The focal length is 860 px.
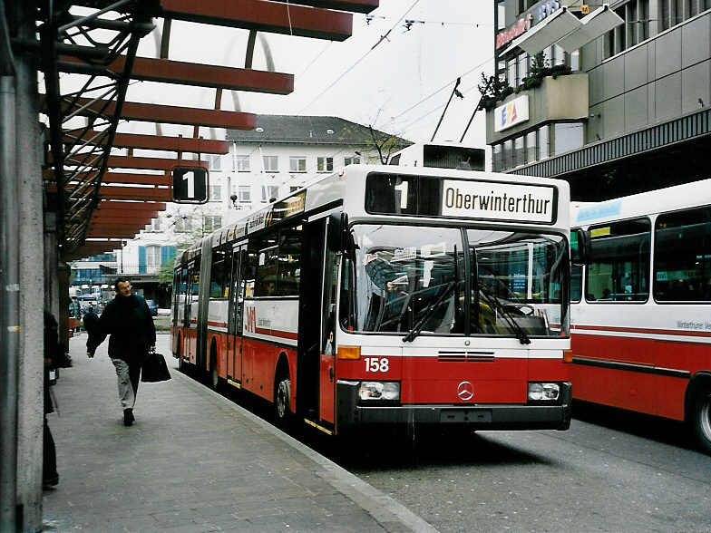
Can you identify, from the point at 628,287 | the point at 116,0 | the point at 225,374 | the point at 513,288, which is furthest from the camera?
the point at 225,374

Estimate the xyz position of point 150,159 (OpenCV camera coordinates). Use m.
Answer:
(-4.22, -2.21, 17.70)

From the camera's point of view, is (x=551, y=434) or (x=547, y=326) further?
(x=551, y=434)

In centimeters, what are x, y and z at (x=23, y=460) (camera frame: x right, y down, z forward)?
(-219, 128, 570)

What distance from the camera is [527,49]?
88.0ft

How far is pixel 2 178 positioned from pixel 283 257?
584cm

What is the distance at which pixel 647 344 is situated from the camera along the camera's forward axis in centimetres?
1042

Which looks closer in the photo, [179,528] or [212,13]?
[179,528]

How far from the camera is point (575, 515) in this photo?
6.62 metres

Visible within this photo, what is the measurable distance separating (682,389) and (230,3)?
654 cm

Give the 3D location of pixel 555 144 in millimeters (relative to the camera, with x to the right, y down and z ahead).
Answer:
(7383, -4503, 31536)

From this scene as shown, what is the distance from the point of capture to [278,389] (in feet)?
36.3

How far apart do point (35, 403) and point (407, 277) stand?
148 inches

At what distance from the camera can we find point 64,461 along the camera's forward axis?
8.36 meters

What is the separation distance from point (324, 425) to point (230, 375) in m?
5.77

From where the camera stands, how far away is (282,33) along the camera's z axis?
9249 millimetres

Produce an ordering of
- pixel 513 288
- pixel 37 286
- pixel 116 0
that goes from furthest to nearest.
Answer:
pixel 513 288 > pixel 116 0 > pixel 37 286

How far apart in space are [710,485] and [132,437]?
619 cm

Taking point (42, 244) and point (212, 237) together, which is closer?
point (42, 244)

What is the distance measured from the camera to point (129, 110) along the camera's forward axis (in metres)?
13.2

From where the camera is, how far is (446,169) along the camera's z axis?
9102 mm

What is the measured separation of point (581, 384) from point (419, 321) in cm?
455

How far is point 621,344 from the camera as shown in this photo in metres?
11.0
